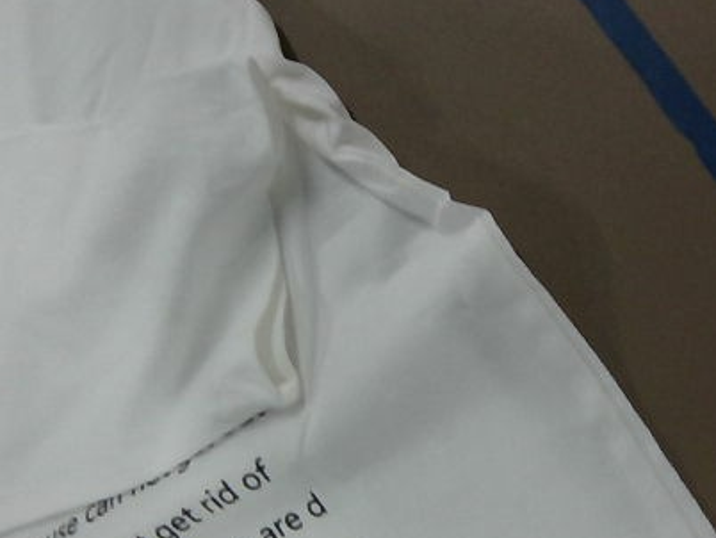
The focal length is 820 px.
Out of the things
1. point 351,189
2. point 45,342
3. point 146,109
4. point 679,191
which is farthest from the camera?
point 45,342

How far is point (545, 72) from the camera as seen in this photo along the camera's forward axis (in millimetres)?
244

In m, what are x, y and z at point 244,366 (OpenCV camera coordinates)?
(-0.038, 0.033, 0.284)

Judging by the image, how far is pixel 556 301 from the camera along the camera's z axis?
0.782 ft

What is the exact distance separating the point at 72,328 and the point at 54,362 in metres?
0.016

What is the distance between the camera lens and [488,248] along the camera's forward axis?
241 mm

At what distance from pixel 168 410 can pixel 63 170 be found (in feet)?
0.316

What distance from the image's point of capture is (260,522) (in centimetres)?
28.8

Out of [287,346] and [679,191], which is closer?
[679,191]

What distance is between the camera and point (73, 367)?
1.033ft

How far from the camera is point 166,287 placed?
29.6 cm

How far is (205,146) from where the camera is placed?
10.92 inches

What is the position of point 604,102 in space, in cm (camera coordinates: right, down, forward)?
(7.2, -4.9, 23.8)

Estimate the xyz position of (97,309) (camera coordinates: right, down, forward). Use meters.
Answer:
(-0.094, 0.015, 0.309)

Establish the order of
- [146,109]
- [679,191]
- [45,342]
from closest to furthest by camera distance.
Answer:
[679,191] < [146,109] < [45,342]

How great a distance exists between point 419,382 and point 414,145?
75mm

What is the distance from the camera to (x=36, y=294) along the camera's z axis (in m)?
0.320

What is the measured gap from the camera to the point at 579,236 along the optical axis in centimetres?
24.2

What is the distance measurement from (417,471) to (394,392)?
1.07 inches

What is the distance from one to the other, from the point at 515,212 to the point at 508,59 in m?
0.047

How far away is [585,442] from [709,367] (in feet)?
0.141

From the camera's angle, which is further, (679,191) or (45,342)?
(45,342)

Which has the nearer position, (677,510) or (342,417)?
(677,510)
